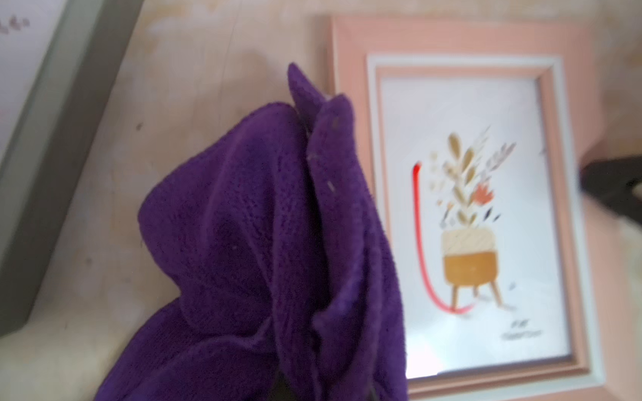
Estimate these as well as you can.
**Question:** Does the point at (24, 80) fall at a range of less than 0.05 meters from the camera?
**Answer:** nope

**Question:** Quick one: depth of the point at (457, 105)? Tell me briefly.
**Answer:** Its depth is about 0.145 meters.

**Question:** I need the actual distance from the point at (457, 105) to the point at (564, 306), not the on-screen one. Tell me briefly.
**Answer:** Close to 0.115 meters.

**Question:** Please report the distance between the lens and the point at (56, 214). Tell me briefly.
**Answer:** Maybe 0.118 meters.

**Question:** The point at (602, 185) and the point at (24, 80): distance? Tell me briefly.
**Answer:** Approximately 0.292 meters.

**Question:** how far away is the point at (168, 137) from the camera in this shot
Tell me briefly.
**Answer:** Maybe 0.130 meters.

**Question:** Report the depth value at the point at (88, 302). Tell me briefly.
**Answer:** Roughly 0.121 meters from the viewpoint.

